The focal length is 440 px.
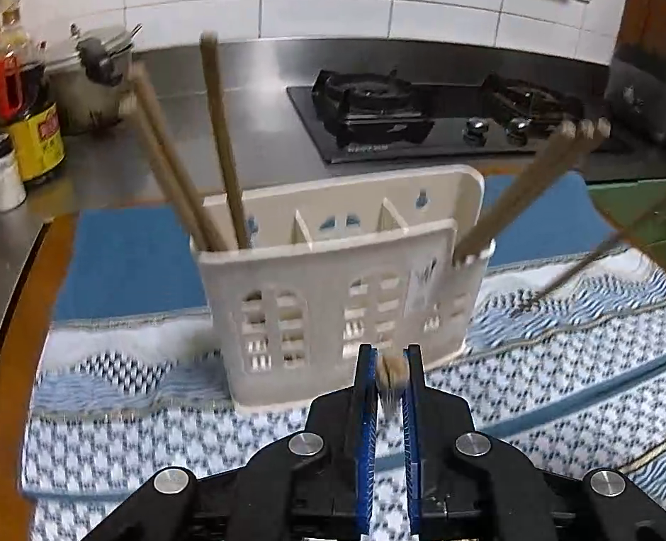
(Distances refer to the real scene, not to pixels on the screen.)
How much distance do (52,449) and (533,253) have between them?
19.90 inches

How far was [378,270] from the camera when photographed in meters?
0.248

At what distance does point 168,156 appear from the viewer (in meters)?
0.166

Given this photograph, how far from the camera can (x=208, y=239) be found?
21.2cm

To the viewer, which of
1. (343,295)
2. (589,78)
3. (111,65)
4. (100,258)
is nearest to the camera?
(343,295)

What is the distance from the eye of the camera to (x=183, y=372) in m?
0.329

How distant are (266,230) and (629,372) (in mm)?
333

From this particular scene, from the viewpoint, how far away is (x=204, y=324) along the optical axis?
0.369 m

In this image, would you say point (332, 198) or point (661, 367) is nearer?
point (332, 198)

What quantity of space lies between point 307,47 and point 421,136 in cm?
40.4

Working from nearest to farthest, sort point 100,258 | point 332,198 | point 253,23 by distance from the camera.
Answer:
point 332,198, point 100,258, point 253,23

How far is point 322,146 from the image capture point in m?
0.723

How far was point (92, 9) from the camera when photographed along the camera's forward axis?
0.766 meters

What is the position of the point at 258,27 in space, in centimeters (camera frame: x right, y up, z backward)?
(-19.2, 56.9, -91.3)

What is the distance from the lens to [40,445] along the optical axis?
0.259 meters

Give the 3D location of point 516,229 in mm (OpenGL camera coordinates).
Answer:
(217, 48, -483)

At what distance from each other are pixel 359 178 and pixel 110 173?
52.6 centimetres

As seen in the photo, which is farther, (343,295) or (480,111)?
(480,111)

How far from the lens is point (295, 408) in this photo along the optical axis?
30.9 centimetres

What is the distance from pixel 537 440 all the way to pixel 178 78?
1006mm

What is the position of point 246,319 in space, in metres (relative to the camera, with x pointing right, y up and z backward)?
(-0.050, -0.028, -0.248)

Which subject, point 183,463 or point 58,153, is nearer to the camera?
point 183,463

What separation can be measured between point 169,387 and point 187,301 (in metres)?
0.097
